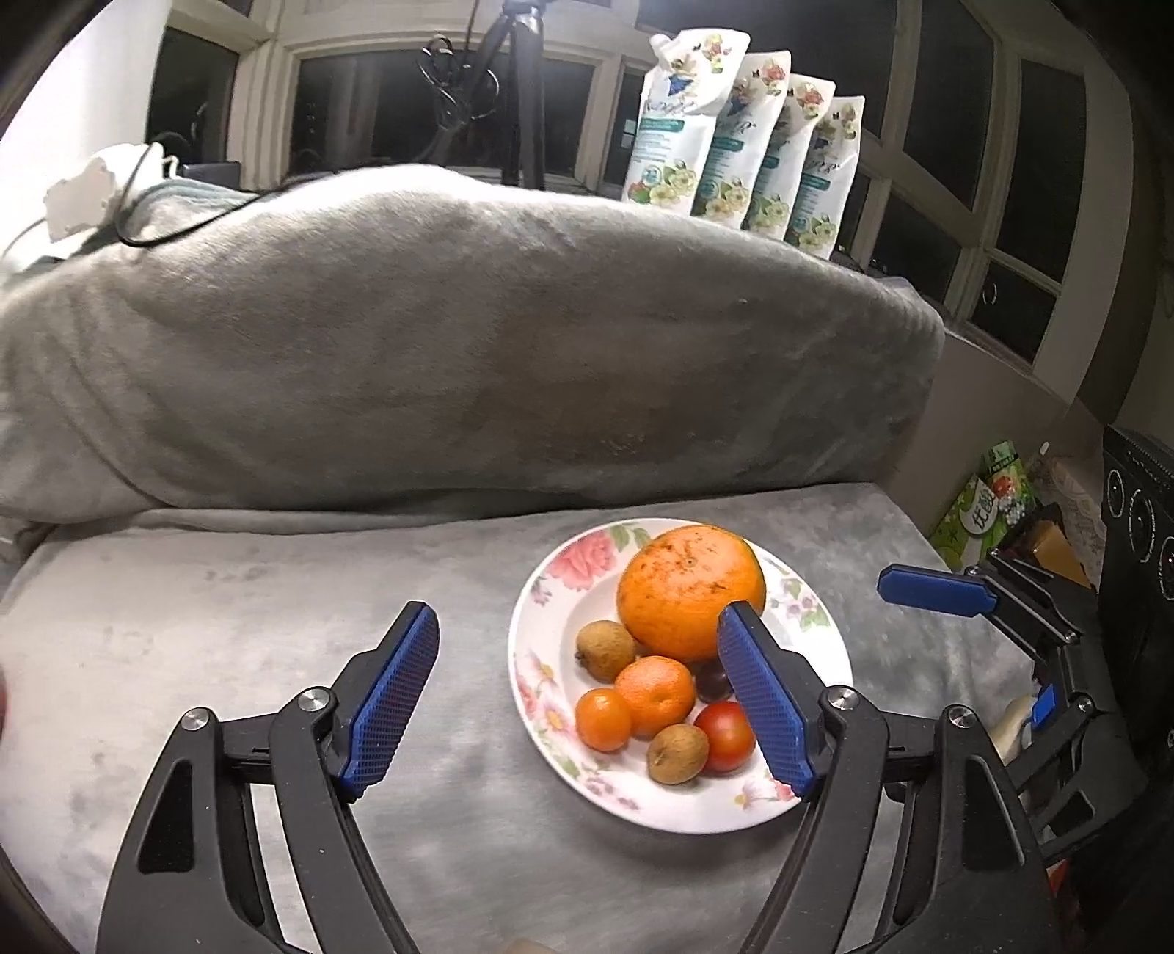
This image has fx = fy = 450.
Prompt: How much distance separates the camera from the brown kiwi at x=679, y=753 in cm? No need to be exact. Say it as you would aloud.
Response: Fifteen centimetres

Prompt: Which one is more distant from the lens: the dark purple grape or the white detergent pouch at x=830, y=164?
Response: The white detergent pouch

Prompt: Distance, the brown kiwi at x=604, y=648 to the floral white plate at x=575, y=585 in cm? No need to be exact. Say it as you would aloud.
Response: Four centimetres

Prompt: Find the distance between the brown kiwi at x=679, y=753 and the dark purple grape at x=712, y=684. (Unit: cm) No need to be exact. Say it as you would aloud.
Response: Six centimetres

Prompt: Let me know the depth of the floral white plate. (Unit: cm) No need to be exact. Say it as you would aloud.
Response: Twenty-three centimetres

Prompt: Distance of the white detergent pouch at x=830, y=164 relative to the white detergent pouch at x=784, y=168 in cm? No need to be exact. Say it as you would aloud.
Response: Seven centimetres

